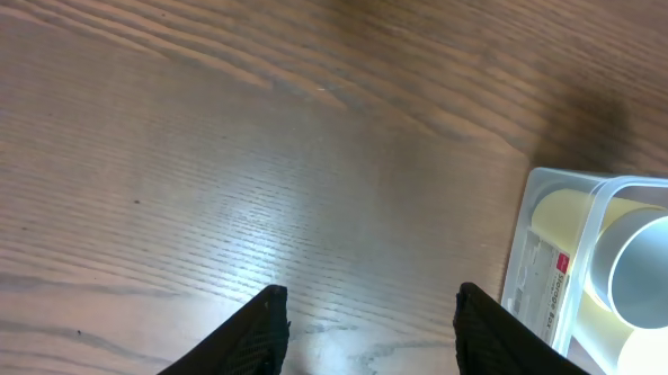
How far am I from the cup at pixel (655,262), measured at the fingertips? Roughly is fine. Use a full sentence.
The separation between the fingertips and the cup at pixel (655,262) measures 9 inches.
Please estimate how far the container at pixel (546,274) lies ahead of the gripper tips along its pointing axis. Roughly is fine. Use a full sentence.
The container at pixel (546,274) lies ahead of the gripper tips, along the gripper axis, by 5 inches.
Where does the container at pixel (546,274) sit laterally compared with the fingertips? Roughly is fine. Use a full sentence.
The lateral move that lines the hand up with the container at pixel (546,274) is 5 inches to the right.
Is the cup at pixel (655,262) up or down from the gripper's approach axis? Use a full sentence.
To aim directly at the cup at pixel (655,262), the end effector must shift, in its own frame, down.
